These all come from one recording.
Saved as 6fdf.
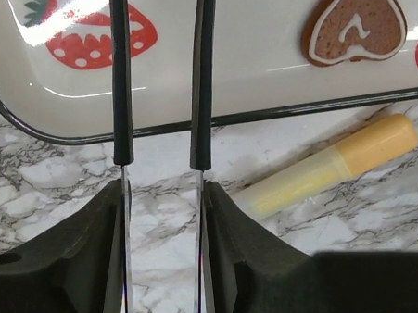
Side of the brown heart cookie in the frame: right.
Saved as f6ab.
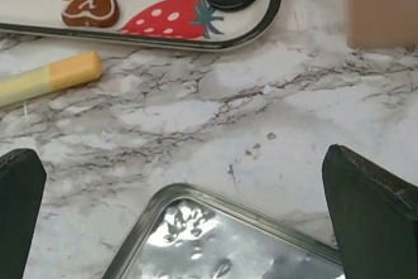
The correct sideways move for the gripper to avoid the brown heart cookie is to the right.
